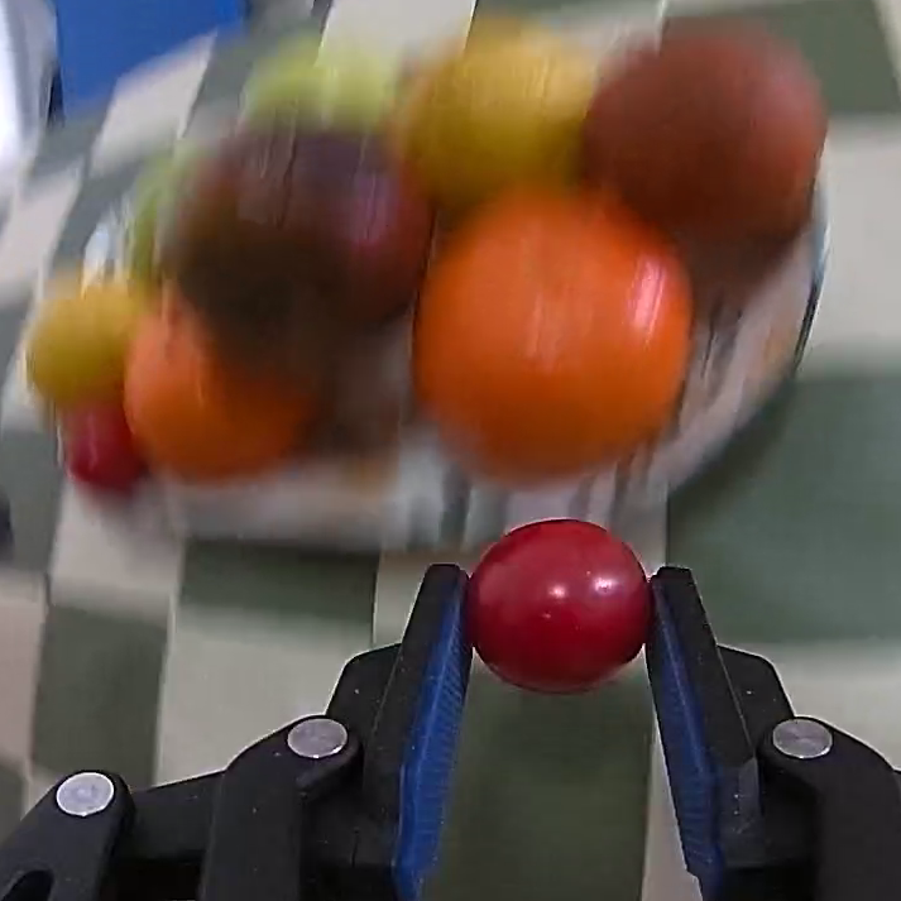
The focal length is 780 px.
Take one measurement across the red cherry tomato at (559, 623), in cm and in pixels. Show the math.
Actual size ≈ 2.8 cm
Opposite edges: (559, 520), (559, 691)
Size in pixels = 691 - 520 = 171 px
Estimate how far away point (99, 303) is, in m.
0.221
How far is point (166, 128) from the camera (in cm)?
35.0
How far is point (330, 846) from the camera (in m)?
0.067
